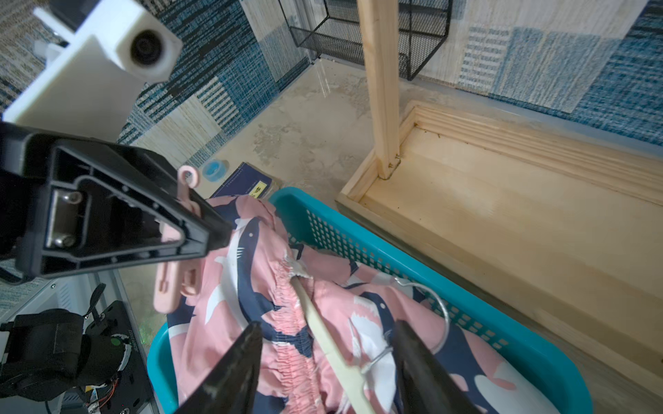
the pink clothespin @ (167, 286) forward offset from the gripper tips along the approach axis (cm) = 3.9
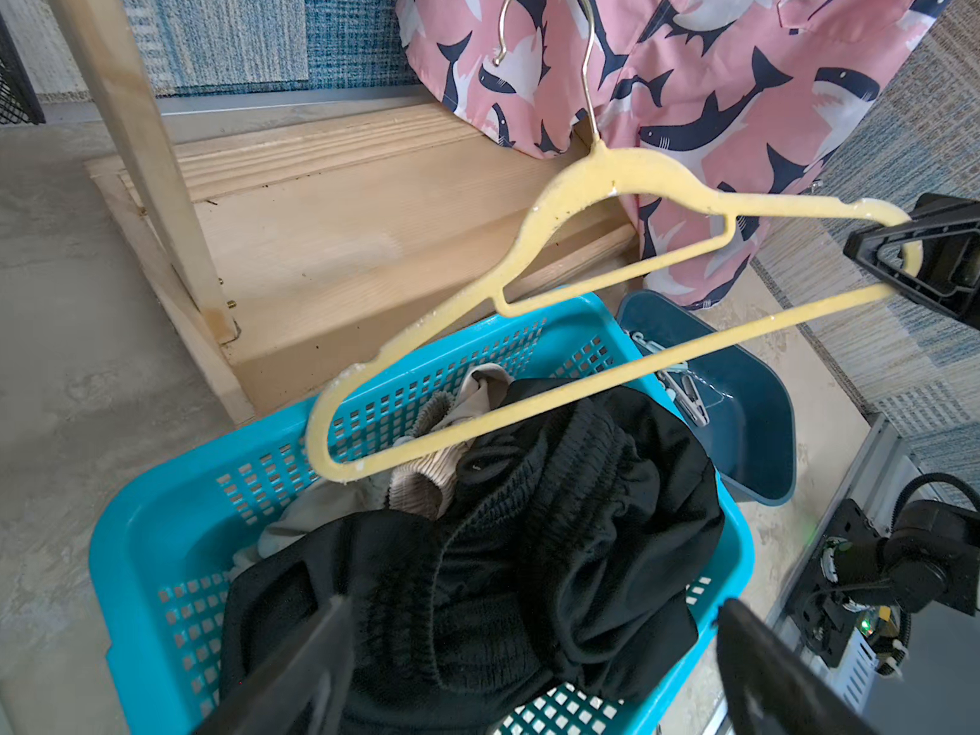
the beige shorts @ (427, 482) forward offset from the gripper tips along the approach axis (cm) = 13.8
